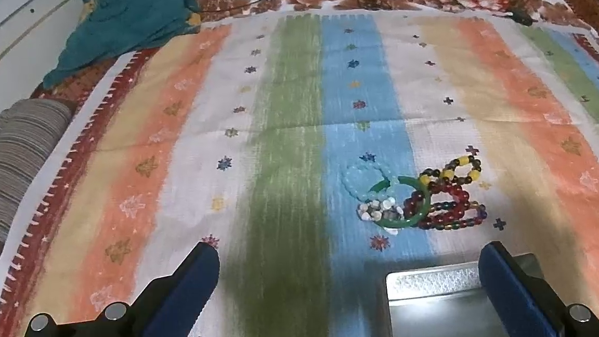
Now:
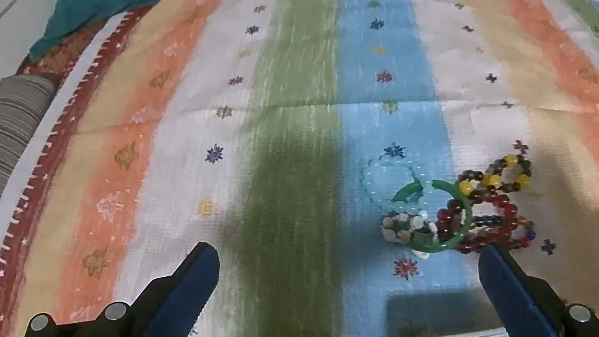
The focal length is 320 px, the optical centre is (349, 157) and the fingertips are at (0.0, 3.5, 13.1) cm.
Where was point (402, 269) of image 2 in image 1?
[377, 243]
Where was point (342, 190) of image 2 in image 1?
[327, 186]
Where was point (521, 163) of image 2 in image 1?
[472, 162]
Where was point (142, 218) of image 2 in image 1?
[162, 214]
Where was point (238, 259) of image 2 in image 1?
[246, 238]
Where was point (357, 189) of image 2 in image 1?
[339, 185]
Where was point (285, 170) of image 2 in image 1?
[282, 173]
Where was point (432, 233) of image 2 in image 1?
[399, 214]
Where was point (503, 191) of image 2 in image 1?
[457, 182]
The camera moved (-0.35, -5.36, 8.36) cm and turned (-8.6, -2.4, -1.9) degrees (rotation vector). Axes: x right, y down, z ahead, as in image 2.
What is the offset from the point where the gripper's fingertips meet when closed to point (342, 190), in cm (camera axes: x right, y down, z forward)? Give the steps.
In image 1: (327, 186)
Lens distortion: small
With the camera's turn undone = (327, 186) rotated by (8.6, 2.4, 1.9) degrees = (340, 137)
Shift in y = 137 − 190 = -53 px
Pixels from centre = 137 − 157 = -20 px
Depth = (focal length × move down − pixels from centre × move ahead) / shift = (320 × (-5.36) − (-20) × 8.36) / (-53) = (-1715.2 − (-167.2)) / (-53) = -1548 / (-53) = 29.2 cm
Right of the camera = (x − centre x) × depth / focal length = (342 − 349) × 29.2 / 320 = -0.6 cm
Down from the camera = (y − centre y) × depth / focal length = (190 − 157) × 29.2 / 320 = 3.0 cm
From the fingertips = (right, down, depth) − fingertips = (-0.6, 3.0, 29.2) − (0.0, 3.5, 13.1) = (-0.6, -0.5, 16.1) cm
Would the fingertips close on that exact spot? no
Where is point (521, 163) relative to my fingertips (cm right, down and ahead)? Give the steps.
In image 1: (472, 162)
Lens distortion: large, but it mostly cancels out here
With the camera's turn undone = (472, 162) rotated by (8.6, 2.4, 1.9) degrees = (489, 118)
Shift in y = 118 − 163 = -45 px
Pixels from centre = 118 − 157 = -39 px
Depth = (focal length × move down − pixels from centre × move ahead) / shift = (320 × (-5.36) − (-39) × 8.36) / (-45) = (-1715.2 − (-326.04)) / (-45) = -1389.16 / (-45) = 30.9 cm
Right of the camera ≈ 18.5 cm
Down from the camera ≈ 0.7 cm
From the fingertips = (right, down, depth) − fingertips = (18.5, 0.7, 30.9) − (0.0, 3.5, 13.1) = (18.5, -2.8, 17.8) cm
Would the fingertips close on that exact spot? no
